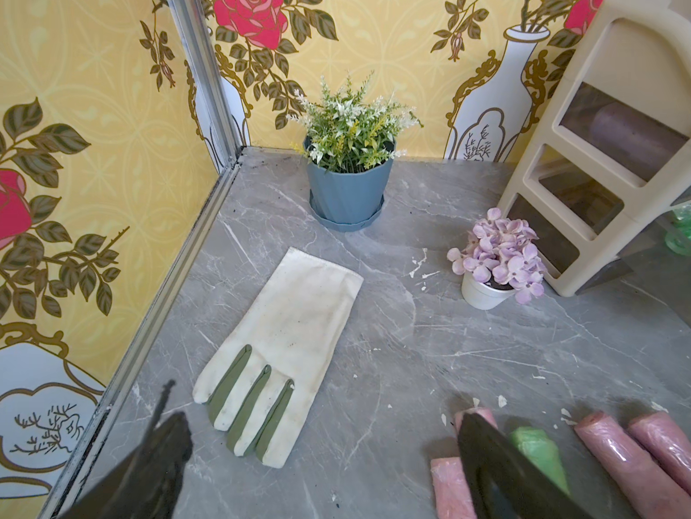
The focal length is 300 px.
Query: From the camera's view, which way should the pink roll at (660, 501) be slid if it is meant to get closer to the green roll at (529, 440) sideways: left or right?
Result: left
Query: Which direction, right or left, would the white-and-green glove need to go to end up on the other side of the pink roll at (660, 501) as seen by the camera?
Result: right
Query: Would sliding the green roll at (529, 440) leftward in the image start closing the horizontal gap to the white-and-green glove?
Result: yes
